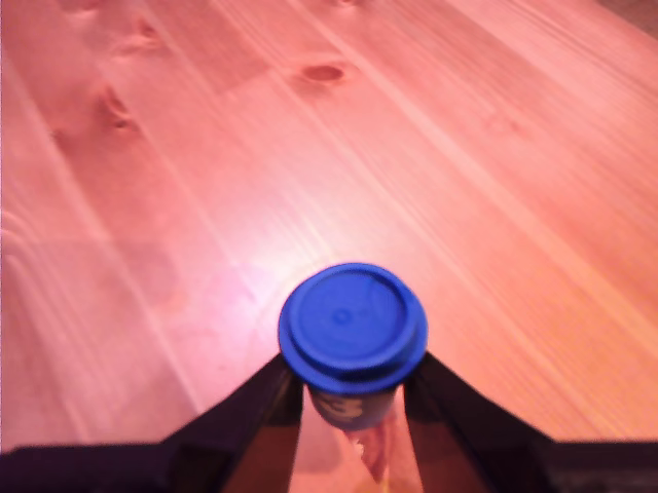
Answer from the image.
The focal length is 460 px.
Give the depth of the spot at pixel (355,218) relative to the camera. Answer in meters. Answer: 0.251
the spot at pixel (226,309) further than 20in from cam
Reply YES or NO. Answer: NO
